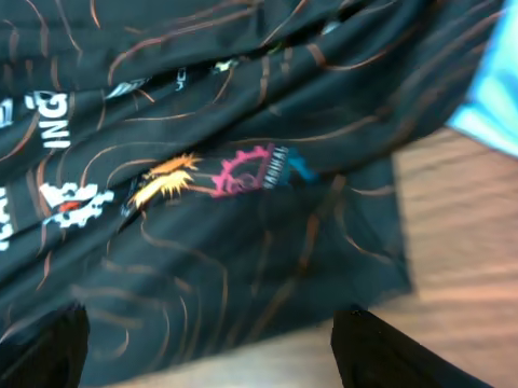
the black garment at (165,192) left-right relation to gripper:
Left
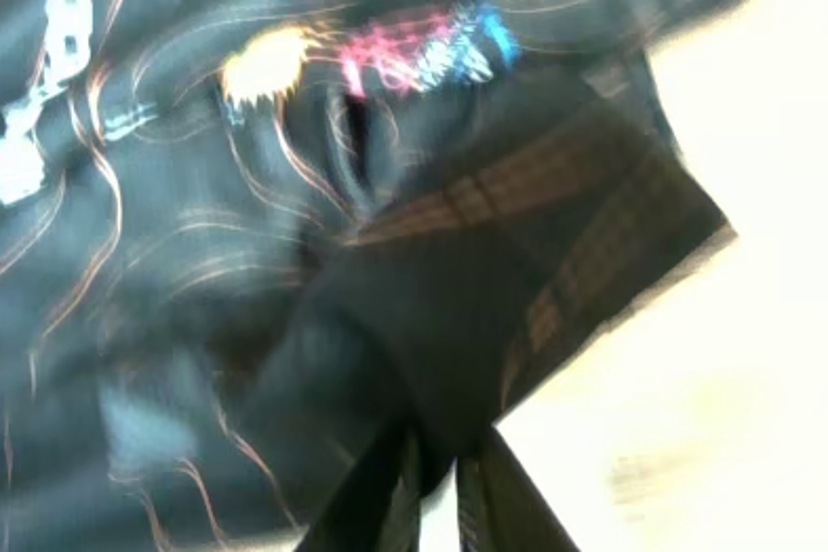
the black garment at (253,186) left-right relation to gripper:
Left
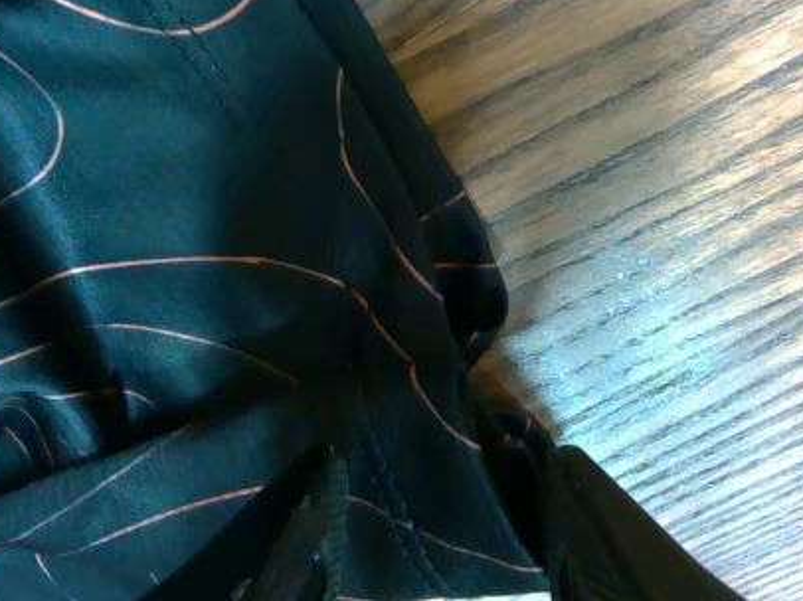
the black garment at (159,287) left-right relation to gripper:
Left
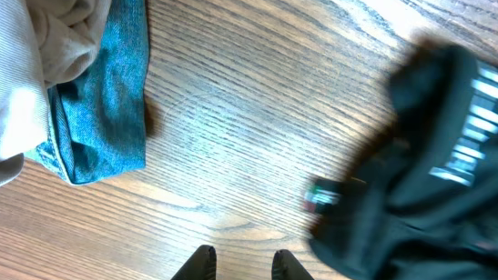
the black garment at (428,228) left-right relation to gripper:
Right
